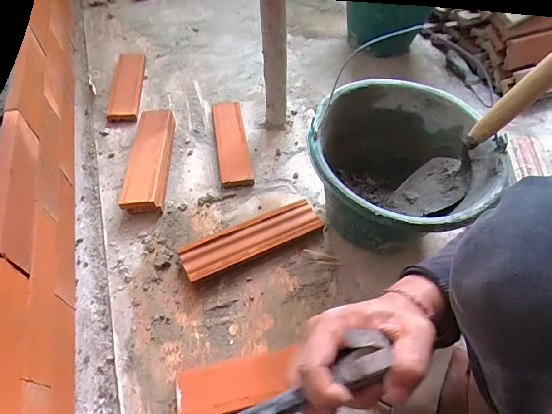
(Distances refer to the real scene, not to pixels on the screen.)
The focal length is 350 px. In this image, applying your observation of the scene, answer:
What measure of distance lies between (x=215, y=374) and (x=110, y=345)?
0.161 meters

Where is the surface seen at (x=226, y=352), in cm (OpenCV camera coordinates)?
(-6.7, 19.8, 47.9)

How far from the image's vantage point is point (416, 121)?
20.98 inches

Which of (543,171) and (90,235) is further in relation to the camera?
(543,171)

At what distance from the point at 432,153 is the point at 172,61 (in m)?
0.616

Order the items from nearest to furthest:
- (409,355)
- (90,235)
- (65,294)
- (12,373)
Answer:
(409,355), (12,373), (65,294), (90,235)

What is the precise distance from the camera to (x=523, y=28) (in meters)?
0.762

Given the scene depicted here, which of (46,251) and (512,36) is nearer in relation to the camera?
(46,251)

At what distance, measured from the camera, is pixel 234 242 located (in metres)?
0.540

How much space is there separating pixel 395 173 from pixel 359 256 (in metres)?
0.160

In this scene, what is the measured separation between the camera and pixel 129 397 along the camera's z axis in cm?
44.4

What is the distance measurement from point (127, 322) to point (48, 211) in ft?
0.635

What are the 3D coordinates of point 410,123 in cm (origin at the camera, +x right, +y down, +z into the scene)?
(20.4, -12.7, 53.8)

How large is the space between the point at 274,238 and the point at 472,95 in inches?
23.53

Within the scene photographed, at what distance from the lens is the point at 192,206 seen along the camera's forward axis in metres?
0.611

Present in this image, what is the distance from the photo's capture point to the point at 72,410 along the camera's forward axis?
17.27 inches

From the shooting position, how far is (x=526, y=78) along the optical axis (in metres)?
0.439

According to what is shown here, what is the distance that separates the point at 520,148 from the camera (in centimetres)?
71.7

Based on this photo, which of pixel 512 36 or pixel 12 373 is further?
pixel 512 36

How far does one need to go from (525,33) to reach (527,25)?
0.050 feet

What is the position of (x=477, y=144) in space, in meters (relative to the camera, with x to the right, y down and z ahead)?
(0.271, -0.084, 0.474)

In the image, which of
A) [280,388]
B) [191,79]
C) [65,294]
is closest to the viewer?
[280,388]

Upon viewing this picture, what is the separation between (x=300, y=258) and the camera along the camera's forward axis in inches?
21.97
